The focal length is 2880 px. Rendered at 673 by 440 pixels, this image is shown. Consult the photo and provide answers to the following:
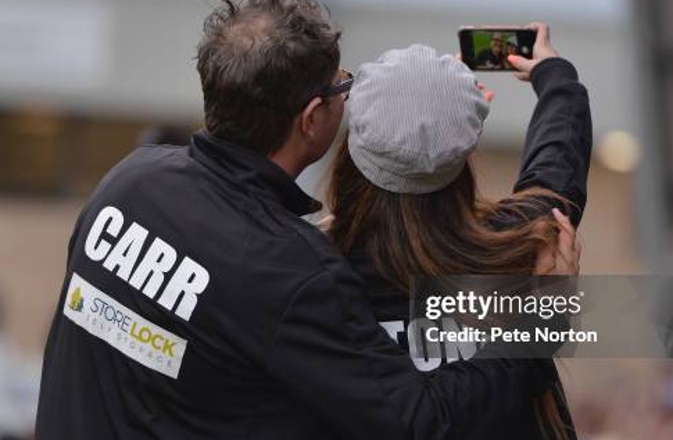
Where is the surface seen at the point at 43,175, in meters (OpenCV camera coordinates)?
(-4.43, -0.67, 43.53)

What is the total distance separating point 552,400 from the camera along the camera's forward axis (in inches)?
207

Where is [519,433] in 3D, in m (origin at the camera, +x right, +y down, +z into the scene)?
(0.33, 0.38, 5.17)

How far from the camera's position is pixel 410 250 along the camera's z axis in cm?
523

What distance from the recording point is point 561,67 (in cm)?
590

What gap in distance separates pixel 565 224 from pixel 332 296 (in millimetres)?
505

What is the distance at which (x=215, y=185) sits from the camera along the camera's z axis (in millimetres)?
5180

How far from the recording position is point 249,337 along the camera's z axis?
4.97 metres

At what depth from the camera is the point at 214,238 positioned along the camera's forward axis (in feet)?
16.6

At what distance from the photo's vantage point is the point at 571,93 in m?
5.76

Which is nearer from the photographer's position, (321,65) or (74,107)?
(321,65)

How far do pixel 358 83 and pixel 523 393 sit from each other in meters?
0.66

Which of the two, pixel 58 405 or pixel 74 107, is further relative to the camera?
pixel 74 107

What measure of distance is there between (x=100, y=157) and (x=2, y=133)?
1530 millimetres

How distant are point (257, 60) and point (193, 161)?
27 centimetres

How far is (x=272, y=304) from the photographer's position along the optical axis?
16.2 ft

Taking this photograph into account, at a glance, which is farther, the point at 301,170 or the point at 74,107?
the point at 74,107

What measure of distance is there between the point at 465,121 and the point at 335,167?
1.25 feet

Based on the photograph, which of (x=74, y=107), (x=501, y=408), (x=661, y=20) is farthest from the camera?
(x=74, y=107)

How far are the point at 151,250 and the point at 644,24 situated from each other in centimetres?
1410

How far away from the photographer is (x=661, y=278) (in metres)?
5.55

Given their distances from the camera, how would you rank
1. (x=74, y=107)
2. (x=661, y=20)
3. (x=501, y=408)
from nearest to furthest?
(x=501, y=408), (x=661, y=20), (x=74, y=107)

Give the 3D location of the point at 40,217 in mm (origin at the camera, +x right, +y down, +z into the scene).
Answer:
(-4433, -42, 43182)
